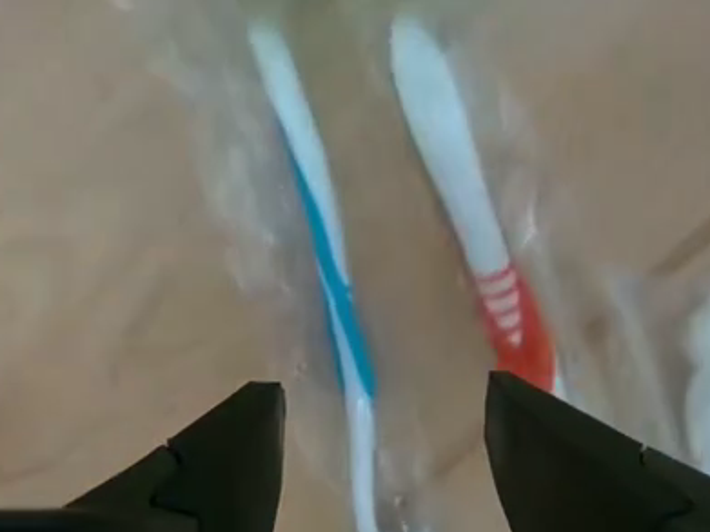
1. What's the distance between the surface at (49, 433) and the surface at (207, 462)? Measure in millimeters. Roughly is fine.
103 mm
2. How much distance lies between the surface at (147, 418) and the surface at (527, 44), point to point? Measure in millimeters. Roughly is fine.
131 mm
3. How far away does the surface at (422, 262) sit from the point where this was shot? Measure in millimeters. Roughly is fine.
145 mm
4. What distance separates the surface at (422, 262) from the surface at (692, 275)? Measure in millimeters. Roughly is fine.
65 mm
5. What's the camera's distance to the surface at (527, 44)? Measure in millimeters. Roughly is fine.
140 mm
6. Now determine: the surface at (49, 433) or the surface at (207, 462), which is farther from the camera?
The surface at (49, 433)
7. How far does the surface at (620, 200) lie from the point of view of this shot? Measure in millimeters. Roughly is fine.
144 mm
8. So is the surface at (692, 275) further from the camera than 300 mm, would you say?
No
